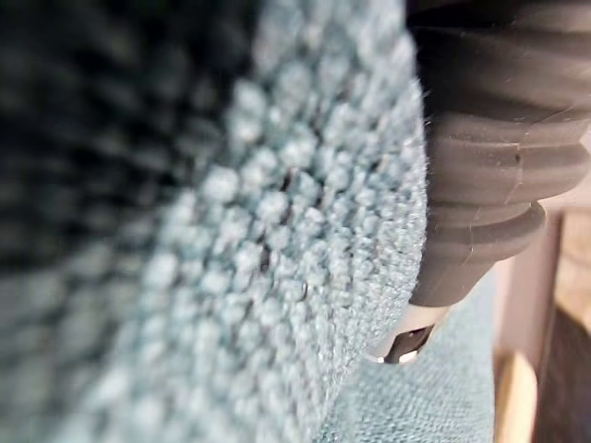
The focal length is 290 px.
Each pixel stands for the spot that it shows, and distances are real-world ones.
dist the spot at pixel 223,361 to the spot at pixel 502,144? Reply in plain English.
Around 79 millimetres.
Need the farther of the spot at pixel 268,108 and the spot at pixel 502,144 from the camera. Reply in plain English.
The spot at pixel 502,144 is further away.
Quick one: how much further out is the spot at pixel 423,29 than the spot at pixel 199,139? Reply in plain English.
27 millimetres behind.
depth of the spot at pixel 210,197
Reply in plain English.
The camera is 36 millimetres from the spot at pixel 210,197.
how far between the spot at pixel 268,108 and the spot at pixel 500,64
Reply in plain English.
My estimate is 57 millimetres.
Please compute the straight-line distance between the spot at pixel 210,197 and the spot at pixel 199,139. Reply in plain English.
About 7 millimetres.
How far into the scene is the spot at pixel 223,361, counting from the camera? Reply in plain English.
The camera is 40 millimetres from the spot at pixel 223,361.
